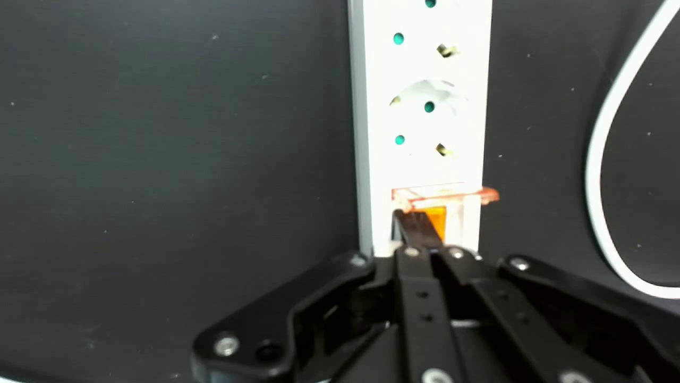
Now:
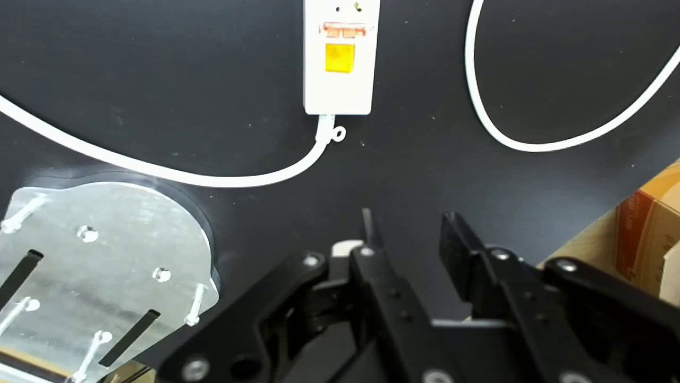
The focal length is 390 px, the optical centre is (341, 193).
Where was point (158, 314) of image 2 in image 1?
out of view
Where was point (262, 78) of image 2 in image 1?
[297, 253]
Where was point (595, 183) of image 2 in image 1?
out of view
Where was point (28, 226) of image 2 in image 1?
out of view
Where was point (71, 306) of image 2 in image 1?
out of view
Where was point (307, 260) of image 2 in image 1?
on the gripper
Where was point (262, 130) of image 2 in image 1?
hidden
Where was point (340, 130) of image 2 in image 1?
hidden
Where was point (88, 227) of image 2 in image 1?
out of view
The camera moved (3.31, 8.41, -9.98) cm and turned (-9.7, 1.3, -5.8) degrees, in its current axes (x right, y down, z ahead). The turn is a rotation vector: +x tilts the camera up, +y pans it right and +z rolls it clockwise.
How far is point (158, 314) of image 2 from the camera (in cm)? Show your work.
In image 1: out of view, so can't triangulate
Estimated depth ≈ 38.3 cm
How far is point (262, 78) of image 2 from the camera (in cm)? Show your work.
In image 1: (297, 253)
Lens distortion: small
Corrected for the turn = (297, 253) rotated by (9.7, -1.3, 5.8) degrees = (286, 182)
Shift in y = 182 - 78 = 104 px
Pixels from centre = 182 - 193 = -11 px
Depth = (focal length × move down - pixels from centre × move ahead) / shift = (390 × 8.41 - (-11) × (-9.98)) / 104 = (3279.9 - 109.78) / 104 = 3170.12 / 104 = 30.5 cm
